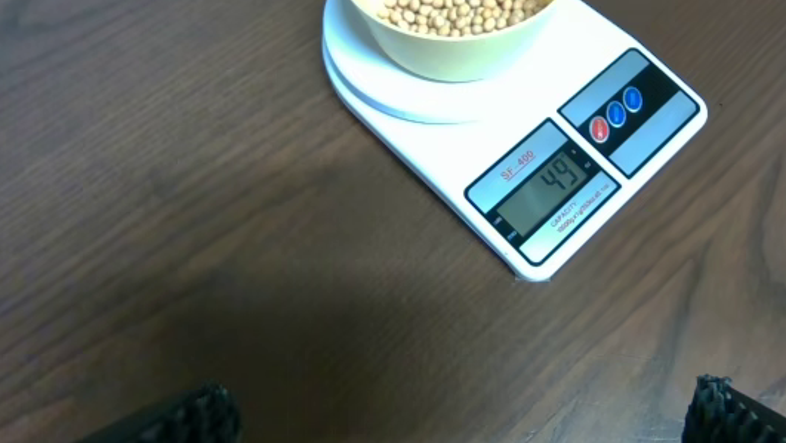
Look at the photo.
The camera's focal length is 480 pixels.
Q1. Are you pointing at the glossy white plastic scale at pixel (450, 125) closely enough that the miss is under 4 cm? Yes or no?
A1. yes

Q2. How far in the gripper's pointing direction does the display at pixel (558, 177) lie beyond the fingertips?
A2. 174 mm

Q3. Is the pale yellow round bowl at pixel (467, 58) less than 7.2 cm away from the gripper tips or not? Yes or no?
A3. no

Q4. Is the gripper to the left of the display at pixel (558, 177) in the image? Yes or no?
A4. yes

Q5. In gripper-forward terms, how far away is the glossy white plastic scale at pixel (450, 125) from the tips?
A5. 191 mm

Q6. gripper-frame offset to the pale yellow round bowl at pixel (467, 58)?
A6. 1 mm right, 51 mm up, 168 mm forward

